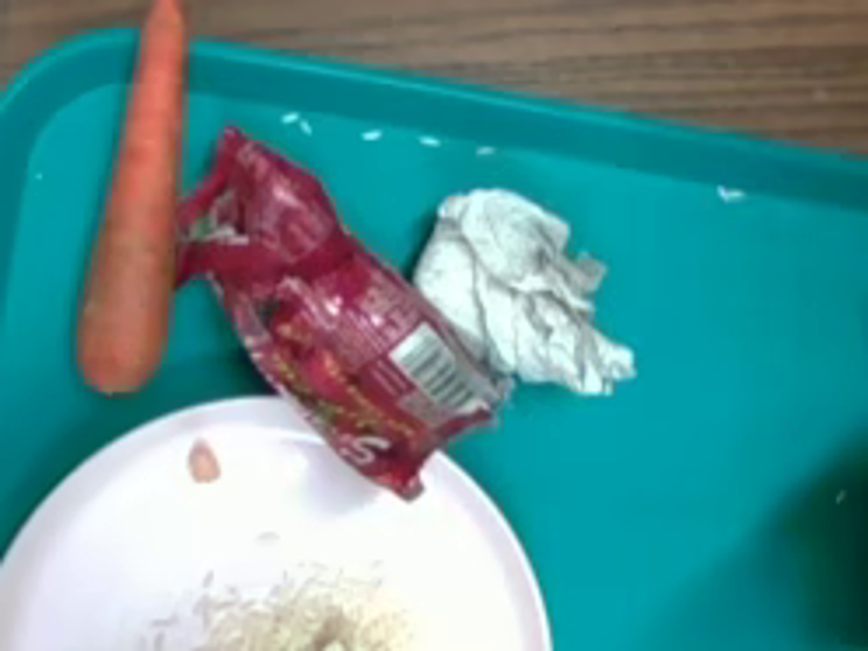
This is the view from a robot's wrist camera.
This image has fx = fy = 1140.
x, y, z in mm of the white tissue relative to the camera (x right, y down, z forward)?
(36, -13, 364)
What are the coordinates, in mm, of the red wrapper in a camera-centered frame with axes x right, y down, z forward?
(-12, 9, 373)
